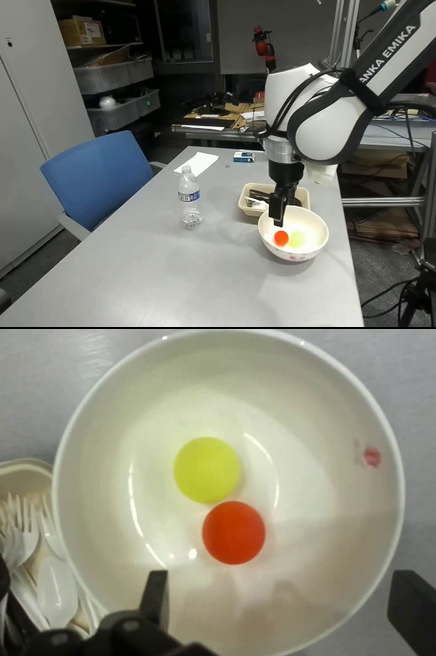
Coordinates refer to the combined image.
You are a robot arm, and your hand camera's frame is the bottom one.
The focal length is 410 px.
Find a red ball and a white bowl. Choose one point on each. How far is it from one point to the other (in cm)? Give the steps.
Red ball: pixel (233, 533), depth ≈ 27.0 cm
White bowl: pixel (334, 424), depth ≈ 21.8 cm
Offset in the image plane ≈ 7.7 cm
Depth offset = 27.0 - 21.8 = 5.2 cm
Distance = sqrt(offset in the image plane^2 + depth offset^2) = sqrt(7.7^2 + 5.2^2) = 9.3 cm
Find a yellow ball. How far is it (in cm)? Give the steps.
Position in the image: (207, 469)
Edges: (180, 449), (234, 490)
Size in pixels = sqrt((234 - 180)^2 + (490 - 449)^2) = 68 px
Actual size ≈ 4.3 cm
Depth = focal length * actual size / size in pixels = 410 * 4.3 / 68 = 25.9 cm
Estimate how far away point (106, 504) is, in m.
0.258
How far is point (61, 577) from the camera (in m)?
0.303
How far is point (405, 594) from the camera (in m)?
0.146
